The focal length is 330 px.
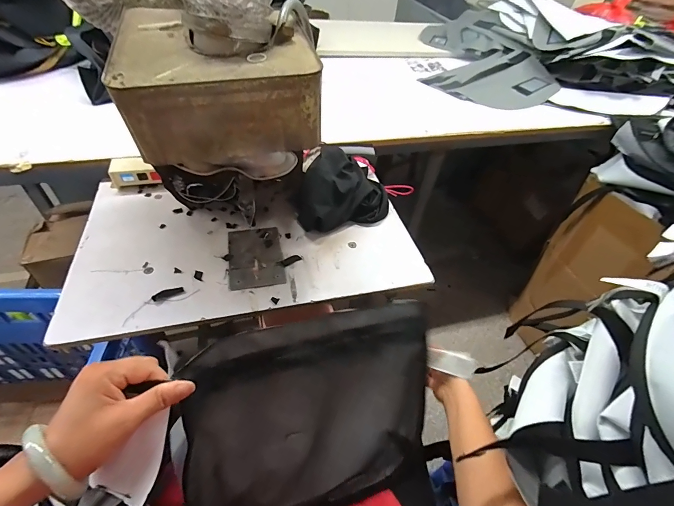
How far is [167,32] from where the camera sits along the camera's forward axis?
435 millimetres

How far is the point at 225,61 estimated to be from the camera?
0.399m

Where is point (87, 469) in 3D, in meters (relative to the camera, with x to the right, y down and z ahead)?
(-0.201, 0.174, 0.267)

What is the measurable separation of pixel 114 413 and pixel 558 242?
1.267m

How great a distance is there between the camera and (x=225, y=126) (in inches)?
15.36

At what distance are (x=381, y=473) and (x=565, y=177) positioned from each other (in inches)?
51.83

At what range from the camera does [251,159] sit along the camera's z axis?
0.441 m

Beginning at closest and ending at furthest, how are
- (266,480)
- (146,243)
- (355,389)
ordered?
(266,480), (355,389), (146,243)

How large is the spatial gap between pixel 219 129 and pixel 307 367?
32.7 centimetres

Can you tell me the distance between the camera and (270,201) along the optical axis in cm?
70.6

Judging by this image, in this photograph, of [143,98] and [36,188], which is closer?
[143,98]

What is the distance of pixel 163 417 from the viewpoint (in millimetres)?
318

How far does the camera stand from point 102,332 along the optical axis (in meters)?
0.474

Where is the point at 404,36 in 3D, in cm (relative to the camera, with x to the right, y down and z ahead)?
(27.3, -88.4, 136.5)

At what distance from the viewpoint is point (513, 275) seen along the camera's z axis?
4.438 feet

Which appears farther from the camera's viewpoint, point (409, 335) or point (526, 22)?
point (526, 22)

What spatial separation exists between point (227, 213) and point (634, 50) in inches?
48.61

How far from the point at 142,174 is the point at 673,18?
240.6 centimetres

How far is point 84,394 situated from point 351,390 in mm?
318

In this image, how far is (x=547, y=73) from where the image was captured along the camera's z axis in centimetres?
113.2

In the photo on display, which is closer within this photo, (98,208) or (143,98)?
(143,98)

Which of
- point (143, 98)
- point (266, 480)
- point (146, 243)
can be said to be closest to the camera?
point (143, 98)

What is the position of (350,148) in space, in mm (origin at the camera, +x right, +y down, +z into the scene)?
(30, -233, 742)
